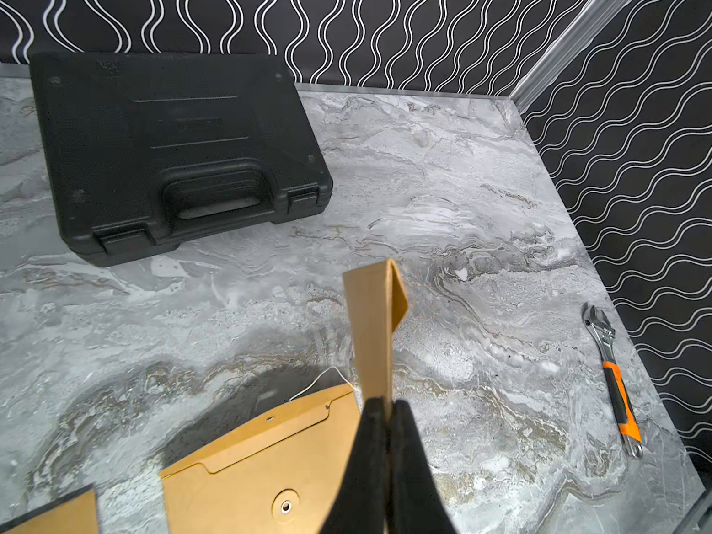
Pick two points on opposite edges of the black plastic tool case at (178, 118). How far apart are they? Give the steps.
Physical span ≈ 18.2 cm
Edges: (166, 54), (201, 236)
Apparent span = sqrt((201 - 166)^2 + (236 - 54)^2) = 185 px
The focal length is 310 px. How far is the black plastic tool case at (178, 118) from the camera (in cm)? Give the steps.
Depth = focal length * physical span / apparent span = 310 * 18.2 / 185 = 30.5 cm
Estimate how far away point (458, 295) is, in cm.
42.2
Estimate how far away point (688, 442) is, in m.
0.512
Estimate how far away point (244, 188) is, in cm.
31.2
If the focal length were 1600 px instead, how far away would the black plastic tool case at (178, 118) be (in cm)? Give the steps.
Depth = focal length * physical span / apparent span = 1600 * 18.2 / 185 = 157.4 cm
